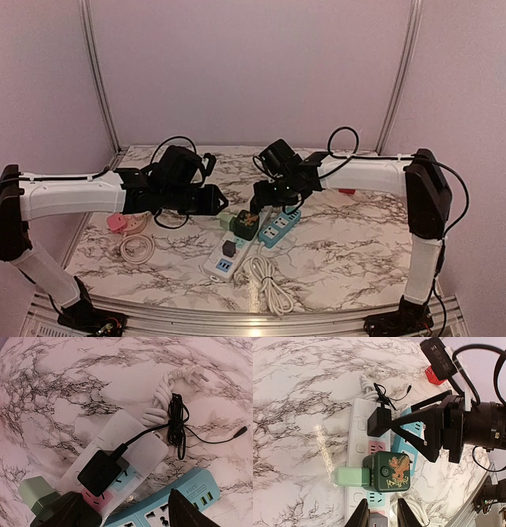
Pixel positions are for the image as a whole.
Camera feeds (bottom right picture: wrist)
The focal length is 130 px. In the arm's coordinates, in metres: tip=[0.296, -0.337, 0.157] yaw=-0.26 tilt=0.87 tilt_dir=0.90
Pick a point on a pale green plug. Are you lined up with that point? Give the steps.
Pale green plug: pixel (350, 477)
Where the gripper would land if it went straight down: (350, 492)
Error right in the image: about -0.010 m
Error up in the image: about 0.023 m
Image right, in the arm's axes = (cos(yaw), sin(yaw)) = (cos(-0.26), sin(-0.26)) = (0.966, -0.257)
Image up, in the arm's axes = (-sin(yaw), cos(yaw)) = (0.257, 0.966)
Move = error right * image right + error up * image up = -0.010 * (0.966, -0.257) + 0.023 * (0.257, 0.966) = (-0.004, 0.025) m
Target = tip + move = (0.296, -0.337) + (-0.004, 0.025) = (0.292, -0.312) m
Distance to move = sqrt((-0.004)^2 + 0.025^2) = 0.025 m
Lined up (within 0.02 m)? 0.025 >= 0.02, so no
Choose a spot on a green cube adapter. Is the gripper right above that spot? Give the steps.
Green cube adapter: pixel (389, 472)
Where the gripper would land if it went straight down: (350, 492)
Error right in the image: about 0.038 m
Error up in the image: about 0.031 m
Image right, in the arm's axes = (cos(yaw), sin(yaw)) = (cos(-0.26), sin(-0.26)) = (0.966, -0.257)
Image up, in the arm's axes = (-sin(yaw), cos(yaw)) = (0.257, 0.966)
Move = error right * image right + error up * image up = 0.038 * (0.966, -0.257) + 0.031 * (0.257, 0.966) = (0.045, 0.020) m
Target = tip + move = (0.296, -0.337) + (0.045, 0.020) = (0.341, -0.317) m
Distance to move = sqrt(0.045^2 + 0.020^2) = 0.049 m
Lined up (within 0.02 m)? 0.049 >= 0.02, so no
